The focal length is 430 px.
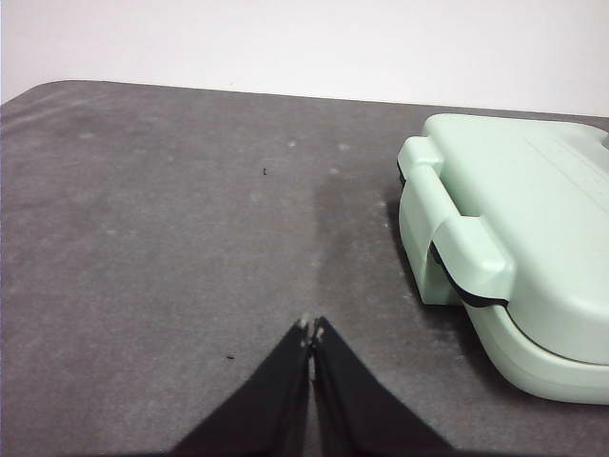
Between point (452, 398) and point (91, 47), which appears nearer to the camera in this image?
point (452, 398)

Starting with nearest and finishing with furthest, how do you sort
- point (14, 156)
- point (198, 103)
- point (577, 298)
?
point (577, 298) → point (14, 156) → point (198, 103)

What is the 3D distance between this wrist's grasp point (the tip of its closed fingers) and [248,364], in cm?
14.1

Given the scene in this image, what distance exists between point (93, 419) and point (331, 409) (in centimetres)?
17.9

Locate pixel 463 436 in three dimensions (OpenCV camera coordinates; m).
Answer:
(0.078, 0.106, 0.223)

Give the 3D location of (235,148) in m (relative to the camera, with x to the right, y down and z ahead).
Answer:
(-0.088, -0.094, 0.501)

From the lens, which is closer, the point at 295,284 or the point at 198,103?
the point at 295,284

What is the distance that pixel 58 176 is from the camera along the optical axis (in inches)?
16.14

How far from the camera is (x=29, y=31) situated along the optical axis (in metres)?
0.620

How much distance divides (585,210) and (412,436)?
23.7cm

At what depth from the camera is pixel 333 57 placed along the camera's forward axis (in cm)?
66.3

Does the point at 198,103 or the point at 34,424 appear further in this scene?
the point at 198,103

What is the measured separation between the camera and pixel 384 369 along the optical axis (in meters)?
0.254

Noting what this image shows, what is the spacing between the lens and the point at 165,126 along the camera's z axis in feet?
1.758

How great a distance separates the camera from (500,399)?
0.799 ft

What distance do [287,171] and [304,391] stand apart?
369 mm

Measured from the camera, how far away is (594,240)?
226mm

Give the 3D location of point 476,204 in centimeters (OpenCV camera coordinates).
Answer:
(10.1, -1.5, 26.6)

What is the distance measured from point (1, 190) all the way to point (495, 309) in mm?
406

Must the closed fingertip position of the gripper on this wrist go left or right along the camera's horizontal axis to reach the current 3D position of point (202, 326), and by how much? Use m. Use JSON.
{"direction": "left", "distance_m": 0.069}

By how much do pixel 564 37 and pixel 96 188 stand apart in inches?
27.16

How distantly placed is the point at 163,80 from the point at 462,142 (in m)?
0.506

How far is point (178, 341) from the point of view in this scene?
25.9cm

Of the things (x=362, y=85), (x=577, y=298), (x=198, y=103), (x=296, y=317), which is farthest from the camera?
(x=362, y=85)

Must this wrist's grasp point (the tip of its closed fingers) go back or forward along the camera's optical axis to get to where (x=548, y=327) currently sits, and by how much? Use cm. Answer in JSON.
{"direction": "forward", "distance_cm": 7.7}

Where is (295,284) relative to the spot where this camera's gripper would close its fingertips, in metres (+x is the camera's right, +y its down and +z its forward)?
(-0.013, 0.010, 0.188)

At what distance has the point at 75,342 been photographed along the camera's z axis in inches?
9.93
